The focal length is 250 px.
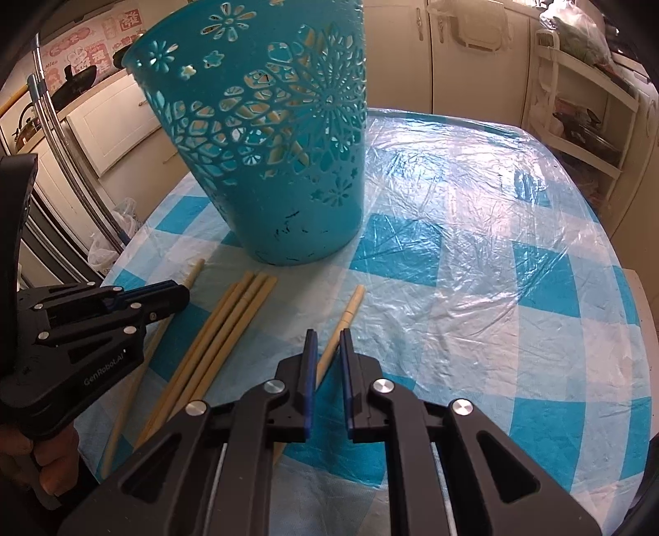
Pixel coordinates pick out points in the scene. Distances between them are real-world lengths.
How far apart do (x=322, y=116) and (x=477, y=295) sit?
0.127 metres

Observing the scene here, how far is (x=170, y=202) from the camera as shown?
256 millimetres

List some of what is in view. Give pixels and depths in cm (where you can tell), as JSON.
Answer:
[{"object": "table", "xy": [494, 248], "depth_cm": 14.9}, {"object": "single chopstick", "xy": [350, 309], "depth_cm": 14.0}, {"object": "white shelf rack", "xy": [585, 103]}]

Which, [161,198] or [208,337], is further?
[161,198]

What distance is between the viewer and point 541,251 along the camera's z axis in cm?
13.9

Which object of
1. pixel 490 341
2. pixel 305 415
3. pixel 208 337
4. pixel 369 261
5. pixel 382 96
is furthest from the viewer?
pixel 382 96

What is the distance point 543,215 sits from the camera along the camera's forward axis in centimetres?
15.7

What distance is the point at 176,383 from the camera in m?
0.122

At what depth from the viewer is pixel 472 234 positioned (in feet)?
0.522

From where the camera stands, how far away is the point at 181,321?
15.3cm

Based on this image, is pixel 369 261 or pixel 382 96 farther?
pixel 382 96

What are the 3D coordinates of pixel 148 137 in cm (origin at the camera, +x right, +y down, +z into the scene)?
(-80.9, -62.2, 79.1)

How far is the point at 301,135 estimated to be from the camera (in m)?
0.097

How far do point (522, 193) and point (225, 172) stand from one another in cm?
24.0

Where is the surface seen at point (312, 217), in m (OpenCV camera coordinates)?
(-0.009, -0.032, 0.137)

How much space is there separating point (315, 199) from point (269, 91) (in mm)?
63

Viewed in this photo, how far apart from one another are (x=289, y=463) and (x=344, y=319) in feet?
0.268

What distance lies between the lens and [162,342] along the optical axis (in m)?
0.144
